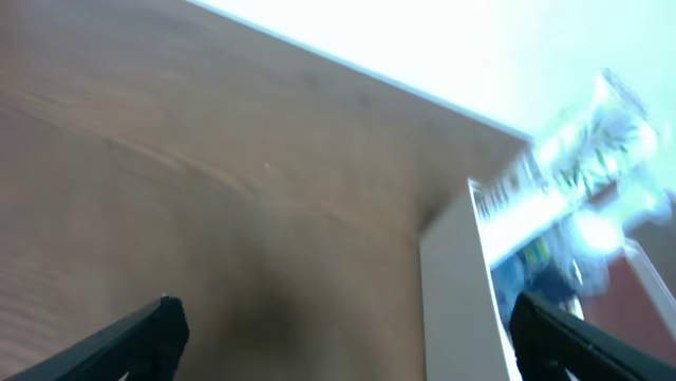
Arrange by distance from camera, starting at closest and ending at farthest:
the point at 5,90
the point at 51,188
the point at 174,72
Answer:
the point at 51,188 → the point at 5,90 → the point at 174,72

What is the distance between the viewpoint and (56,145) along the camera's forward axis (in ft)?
0.94

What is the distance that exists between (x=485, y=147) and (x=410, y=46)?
202 mm

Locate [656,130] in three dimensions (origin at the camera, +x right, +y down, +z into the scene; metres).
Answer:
(0.185, -0.035, 0.198)

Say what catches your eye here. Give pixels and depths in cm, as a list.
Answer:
- white wall [454,286]: 26.5 cm

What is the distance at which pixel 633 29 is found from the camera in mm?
493

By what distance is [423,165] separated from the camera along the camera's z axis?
1.489ft

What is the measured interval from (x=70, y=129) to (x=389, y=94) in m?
0.42

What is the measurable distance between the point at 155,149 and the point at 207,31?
0.26m

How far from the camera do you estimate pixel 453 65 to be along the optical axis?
0.56 m

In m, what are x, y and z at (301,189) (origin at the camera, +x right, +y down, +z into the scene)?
(-0.040, -0.001, 0.352)

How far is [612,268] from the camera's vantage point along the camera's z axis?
339mm

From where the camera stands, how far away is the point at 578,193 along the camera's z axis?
21.8 centimetres

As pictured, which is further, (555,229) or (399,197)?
(399,197)

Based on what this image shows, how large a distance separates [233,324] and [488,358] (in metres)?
0.17

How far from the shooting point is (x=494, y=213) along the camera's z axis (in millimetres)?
262

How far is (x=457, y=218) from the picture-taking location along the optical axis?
0.972 ft

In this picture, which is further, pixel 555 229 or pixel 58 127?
pixel 58 127
